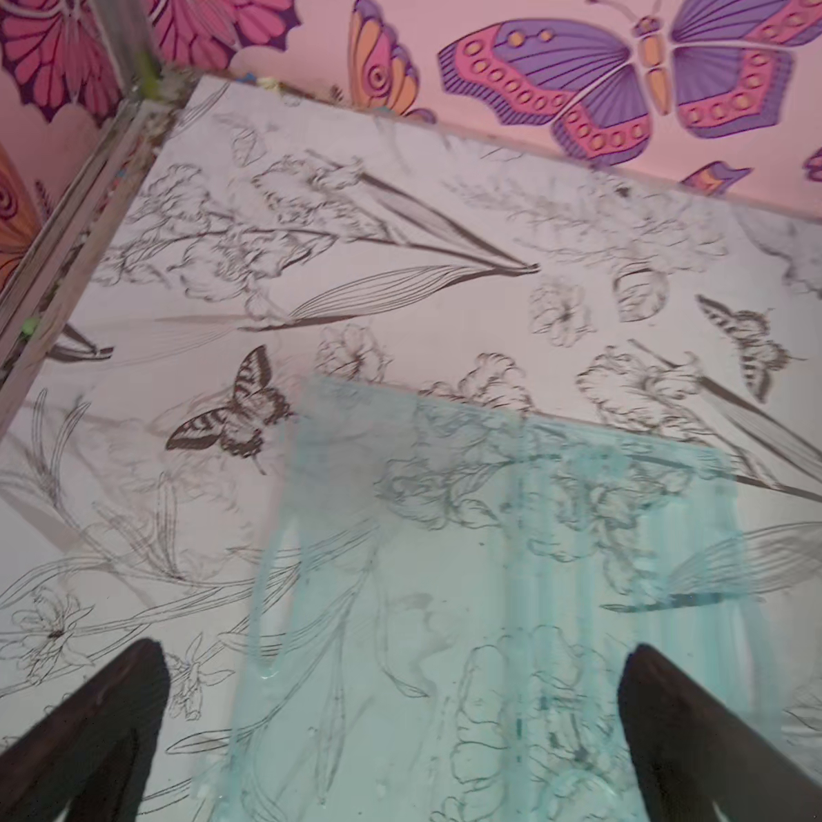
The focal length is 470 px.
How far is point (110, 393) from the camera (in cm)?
31.2
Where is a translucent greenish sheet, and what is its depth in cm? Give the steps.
Pixel: (488, 539)
Endpoints: (253, 599), (772, 686)
Apparent size = √((772 − 253)² + (686 − 599)²) = 526 px
Actual size ≈ 31.7 cm
Depth = focal length × actual size / apparent size = 470 × 31.7 / 526 = 28.3 cm
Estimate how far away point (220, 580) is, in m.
0.274
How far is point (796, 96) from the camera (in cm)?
40.4
